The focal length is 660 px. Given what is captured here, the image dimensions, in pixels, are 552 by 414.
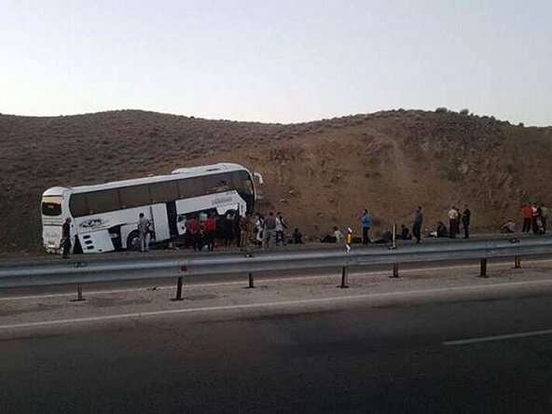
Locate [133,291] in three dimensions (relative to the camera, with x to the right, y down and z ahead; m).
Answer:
(-2.78, 1.65, 12.80)

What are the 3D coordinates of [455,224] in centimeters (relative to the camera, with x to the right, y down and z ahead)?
(866, 83, 3169)

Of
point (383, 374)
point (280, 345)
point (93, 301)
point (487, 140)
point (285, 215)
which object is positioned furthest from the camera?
point (487, 140)

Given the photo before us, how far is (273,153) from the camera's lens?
47.6 meters

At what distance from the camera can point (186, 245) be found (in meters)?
28.7

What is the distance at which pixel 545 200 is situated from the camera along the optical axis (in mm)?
48178

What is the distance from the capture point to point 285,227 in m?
35.9

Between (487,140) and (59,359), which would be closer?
(59,359)

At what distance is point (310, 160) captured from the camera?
156ft

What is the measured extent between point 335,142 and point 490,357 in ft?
143

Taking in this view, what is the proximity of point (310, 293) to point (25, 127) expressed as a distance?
55206 millimetres

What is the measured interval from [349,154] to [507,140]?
14.9 meters

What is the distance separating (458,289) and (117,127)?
52424 millimetres

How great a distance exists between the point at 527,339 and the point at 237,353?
12.1 ft

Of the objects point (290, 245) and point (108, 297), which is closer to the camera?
point (108, 297)

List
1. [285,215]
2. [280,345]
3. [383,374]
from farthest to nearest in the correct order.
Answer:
[285,215] → [280,345] → [383,374]

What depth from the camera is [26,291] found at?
14282mm

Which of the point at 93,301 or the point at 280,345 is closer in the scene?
the point at 280,345

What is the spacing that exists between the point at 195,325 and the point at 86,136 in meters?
49.7

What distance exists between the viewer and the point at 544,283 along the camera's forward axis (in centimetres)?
1284

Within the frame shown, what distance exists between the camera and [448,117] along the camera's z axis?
57.0 m

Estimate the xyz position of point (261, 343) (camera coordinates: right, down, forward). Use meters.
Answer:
(-0.18, 1.71, 8.23)

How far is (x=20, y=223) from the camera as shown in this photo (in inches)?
1440
